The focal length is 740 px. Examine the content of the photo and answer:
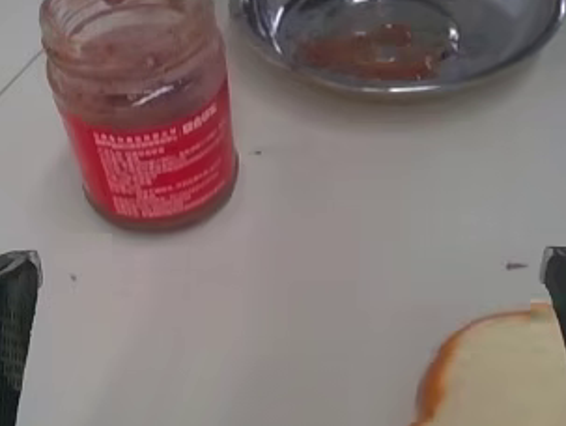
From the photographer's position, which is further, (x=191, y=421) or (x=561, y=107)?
(x=561, y=107)

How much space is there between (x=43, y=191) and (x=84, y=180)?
1.41 inches

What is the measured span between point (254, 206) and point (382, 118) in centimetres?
6.6

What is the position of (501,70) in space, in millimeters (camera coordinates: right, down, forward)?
(82, -54, 281)

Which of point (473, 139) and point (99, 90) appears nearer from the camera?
point (99, 90)

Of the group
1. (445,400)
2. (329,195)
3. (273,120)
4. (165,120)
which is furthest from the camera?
(273,120)

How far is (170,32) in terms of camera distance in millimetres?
206

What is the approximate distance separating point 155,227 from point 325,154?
2.85 inches

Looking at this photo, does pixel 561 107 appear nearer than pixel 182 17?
No

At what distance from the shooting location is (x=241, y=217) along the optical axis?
0.853ft

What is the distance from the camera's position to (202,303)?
9.30 inches

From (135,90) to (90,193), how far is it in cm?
5.3

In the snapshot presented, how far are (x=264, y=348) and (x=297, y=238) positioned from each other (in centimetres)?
4.5

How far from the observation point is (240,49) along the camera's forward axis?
328mm

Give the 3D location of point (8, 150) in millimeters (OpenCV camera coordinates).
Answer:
(-111, -25, 290)

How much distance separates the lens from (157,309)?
235mm

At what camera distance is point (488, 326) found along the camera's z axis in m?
0.211

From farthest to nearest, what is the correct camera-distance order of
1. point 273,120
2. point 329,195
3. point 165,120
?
point 273,120 > point 329,195 > point 165,120

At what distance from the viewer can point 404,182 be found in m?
0.268

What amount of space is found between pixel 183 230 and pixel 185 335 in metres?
0.043

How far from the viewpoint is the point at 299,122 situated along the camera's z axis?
29.3 cm

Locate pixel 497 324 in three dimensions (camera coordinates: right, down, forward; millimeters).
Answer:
(60, 31, 211)

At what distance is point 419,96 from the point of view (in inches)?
10.88
